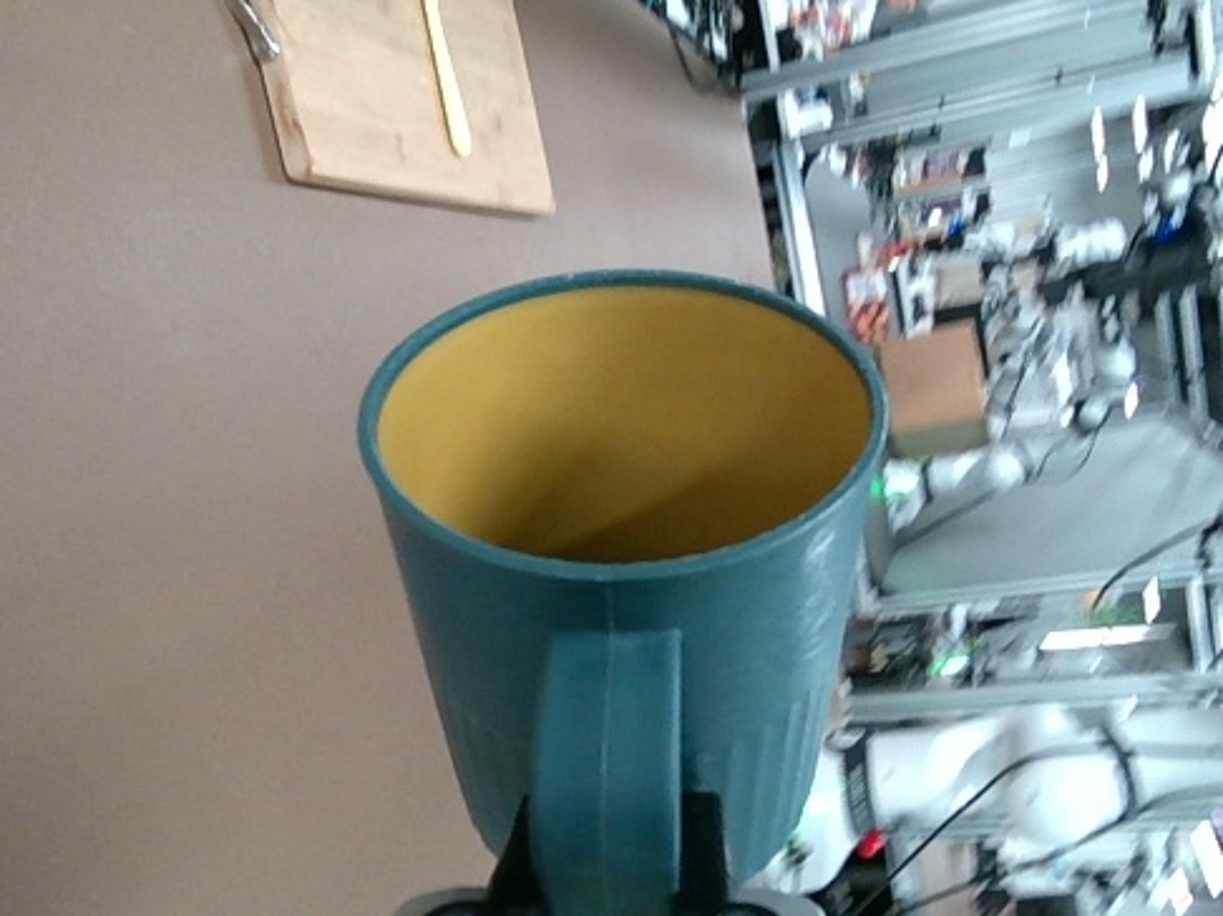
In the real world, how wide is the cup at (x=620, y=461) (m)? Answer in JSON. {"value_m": 0.072}
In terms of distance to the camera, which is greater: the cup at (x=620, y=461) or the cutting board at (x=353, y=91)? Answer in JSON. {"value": "cutting board"}
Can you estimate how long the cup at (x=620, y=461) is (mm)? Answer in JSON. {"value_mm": 114}
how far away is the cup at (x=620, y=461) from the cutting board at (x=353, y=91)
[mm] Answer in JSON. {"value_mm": 467}
